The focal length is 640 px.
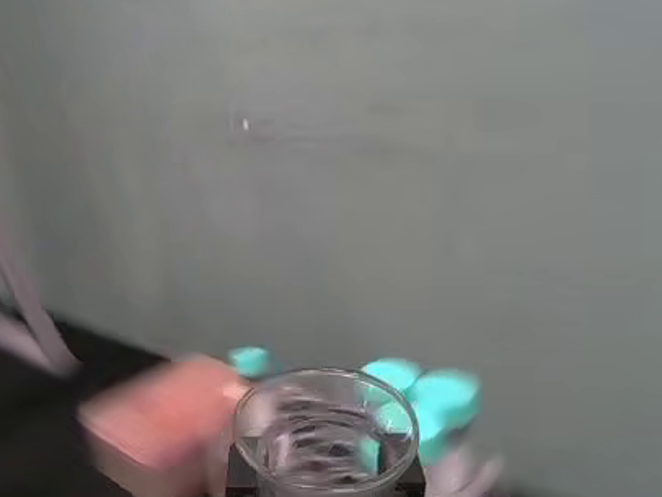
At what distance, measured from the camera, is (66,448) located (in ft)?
1.740

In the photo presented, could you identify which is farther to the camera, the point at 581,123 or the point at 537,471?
the point at 537,471

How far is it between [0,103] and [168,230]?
53.1 cm

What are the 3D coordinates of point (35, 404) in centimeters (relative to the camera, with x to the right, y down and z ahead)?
(-28.5, 15.1, 59.7)

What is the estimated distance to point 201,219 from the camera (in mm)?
993

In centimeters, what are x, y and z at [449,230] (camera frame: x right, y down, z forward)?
(13.1, -2.1, 73.8)

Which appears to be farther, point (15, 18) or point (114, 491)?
point (15, 18)

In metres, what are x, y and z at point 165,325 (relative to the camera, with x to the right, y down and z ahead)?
(-0.305, 0.141, 1.162)

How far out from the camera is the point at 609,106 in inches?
23.50

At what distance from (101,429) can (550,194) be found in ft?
1.543

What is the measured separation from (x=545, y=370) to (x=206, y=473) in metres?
0.417

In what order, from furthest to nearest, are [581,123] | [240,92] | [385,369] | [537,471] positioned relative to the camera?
1. [240,92]
2. [537,471]
3. [581,123]
4. [385,369]

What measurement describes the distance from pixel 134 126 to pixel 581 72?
68.8cm

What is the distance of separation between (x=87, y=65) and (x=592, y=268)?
833mm

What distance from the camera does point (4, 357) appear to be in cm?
69.1

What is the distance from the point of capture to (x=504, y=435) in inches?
31.18

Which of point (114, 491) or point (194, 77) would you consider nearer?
point (114, 491)

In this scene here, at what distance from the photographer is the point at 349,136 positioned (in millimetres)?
774

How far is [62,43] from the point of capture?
105.7 centimetres

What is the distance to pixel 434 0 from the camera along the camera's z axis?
2.149 ft

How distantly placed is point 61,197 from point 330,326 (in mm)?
663

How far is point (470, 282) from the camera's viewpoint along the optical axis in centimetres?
74.6

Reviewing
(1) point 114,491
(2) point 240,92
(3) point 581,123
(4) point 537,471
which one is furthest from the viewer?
(2) point 240,92
